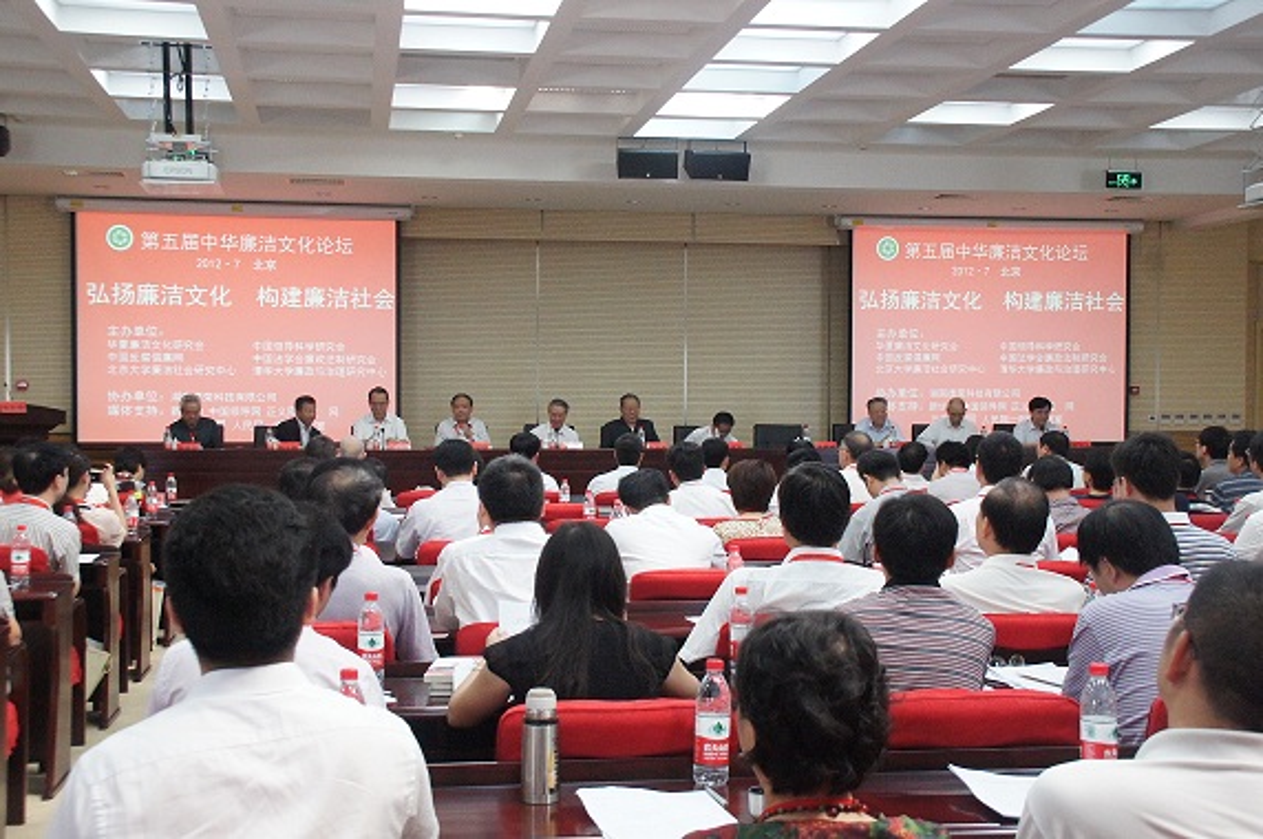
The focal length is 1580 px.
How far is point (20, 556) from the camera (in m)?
5.717
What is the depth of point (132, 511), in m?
8.317
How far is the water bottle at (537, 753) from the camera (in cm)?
276.0
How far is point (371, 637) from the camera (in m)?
3.938
